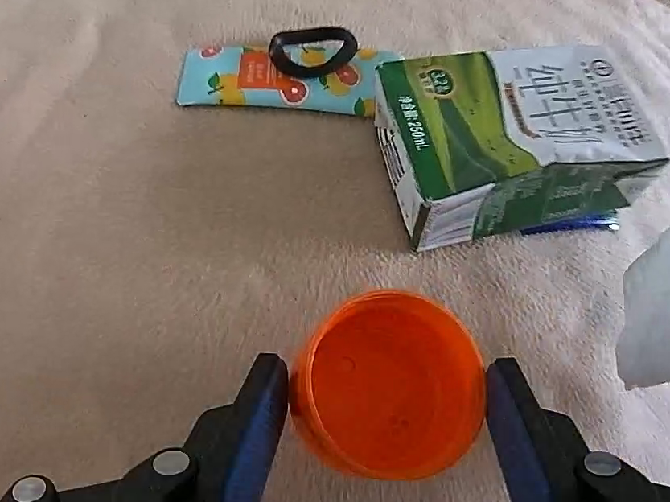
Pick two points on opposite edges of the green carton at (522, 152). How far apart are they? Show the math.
Real span: about 7.2 cm
Opposite edges: (502, 51), (538, 225)
Apparent span = sqrt((538 - 502)^2 + (225 - 51)^2) = 178 px
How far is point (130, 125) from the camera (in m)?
0.180
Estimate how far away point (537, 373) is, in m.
0.179
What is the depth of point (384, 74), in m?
0.175
